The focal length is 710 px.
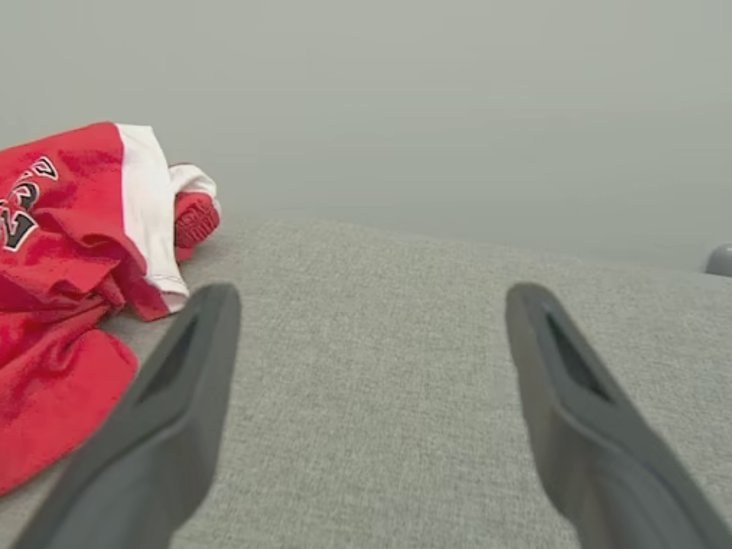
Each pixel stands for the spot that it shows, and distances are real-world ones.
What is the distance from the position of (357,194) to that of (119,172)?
0.40 meters

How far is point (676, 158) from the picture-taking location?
26.15 inches

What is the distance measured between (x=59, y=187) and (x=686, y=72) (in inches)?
21.40

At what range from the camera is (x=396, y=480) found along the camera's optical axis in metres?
0.25

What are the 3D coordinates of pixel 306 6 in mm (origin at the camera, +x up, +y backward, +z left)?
(249, -651, 55)

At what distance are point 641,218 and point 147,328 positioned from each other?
53.9cm

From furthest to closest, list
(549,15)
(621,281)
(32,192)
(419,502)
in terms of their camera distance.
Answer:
(549,15) > (621,281) > (32,192) > (419,502)

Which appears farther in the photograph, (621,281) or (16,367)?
(621,281)

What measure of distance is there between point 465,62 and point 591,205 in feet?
0.63

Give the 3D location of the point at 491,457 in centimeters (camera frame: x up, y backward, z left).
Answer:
(-6.7, -25.7, -4.6)

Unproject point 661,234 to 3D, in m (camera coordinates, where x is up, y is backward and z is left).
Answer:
(0.040, -0.706, -0.303)

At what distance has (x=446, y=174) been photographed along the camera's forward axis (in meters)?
0.71

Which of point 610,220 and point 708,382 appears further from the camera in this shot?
point 610,220

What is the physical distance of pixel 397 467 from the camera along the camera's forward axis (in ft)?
0.83

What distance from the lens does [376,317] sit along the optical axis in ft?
1.11

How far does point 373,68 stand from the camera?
2.199 feet

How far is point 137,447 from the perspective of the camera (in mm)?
78

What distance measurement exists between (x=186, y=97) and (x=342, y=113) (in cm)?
16.1

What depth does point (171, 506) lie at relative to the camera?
3.15 inches

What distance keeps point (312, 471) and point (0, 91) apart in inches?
26.35

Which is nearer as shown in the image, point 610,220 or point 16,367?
point 16,367

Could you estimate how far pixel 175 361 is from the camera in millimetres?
91

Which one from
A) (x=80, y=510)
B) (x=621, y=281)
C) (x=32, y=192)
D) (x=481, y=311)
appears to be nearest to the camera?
(x=80, y=510)
